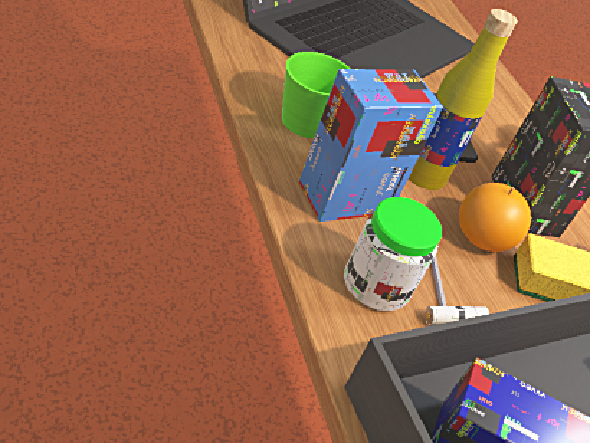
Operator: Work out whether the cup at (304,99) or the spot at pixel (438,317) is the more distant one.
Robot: The cup at (304,99)
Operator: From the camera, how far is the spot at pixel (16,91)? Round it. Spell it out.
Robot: Two hundred seventeen centimetres
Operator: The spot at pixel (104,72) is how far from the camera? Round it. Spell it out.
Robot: Two hundred thirty-four centimetres
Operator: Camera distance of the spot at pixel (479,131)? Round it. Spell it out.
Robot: Ninety-nine centimetres
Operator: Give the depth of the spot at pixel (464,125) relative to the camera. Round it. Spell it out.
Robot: Eighty centimetres
